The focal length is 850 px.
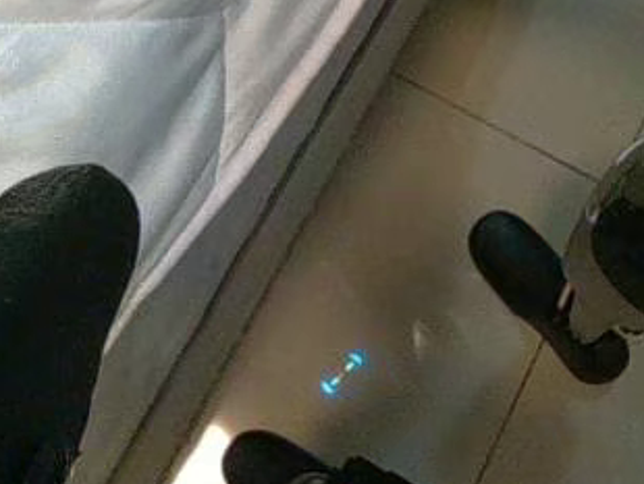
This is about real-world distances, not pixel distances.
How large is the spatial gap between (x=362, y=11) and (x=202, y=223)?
0.112 m

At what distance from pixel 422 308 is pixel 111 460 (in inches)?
15.93

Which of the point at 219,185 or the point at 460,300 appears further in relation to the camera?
the point at 460,300

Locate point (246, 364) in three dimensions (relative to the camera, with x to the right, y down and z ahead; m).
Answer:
(-0.066, 0.107, 0.759)

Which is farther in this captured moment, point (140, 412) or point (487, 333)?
point (487, 333)

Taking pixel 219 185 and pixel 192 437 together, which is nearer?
pixel 219 185

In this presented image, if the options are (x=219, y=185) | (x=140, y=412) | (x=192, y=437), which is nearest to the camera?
(x=219, y=185)

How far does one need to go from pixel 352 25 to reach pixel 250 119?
0.061 m

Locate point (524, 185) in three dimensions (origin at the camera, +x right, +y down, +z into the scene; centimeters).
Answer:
(19.2, -5.3, 80.2)

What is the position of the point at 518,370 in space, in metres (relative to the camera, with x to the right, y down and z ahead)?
(0.177, 0.115, 0.777)

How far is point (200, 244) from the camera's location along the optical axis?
31.2cm

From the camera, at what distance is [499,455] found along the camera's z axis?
763mm

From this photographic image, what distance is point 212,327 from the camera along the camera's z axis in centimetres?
53.3

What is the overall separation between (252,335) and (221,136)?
0.492 metres

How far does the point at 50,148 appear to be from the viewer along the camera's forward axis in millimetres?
232

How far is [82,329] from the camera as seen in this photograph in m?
0.086

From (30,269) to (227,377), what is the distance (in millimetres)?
690

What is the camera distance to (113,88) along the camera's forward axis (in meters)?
0.242

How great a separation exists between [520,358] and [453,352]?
0.202 feet

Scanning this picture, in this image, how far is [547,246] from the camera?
787 mm

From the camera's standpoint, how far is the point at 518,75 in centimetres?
82.3

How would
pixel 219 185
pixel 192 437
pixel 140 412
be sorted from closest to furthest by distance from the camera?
1. pixel 219 185
2. pixel 140 412
3. pixel 192 437

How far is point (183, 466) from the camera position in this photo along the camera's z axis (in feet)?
2.427
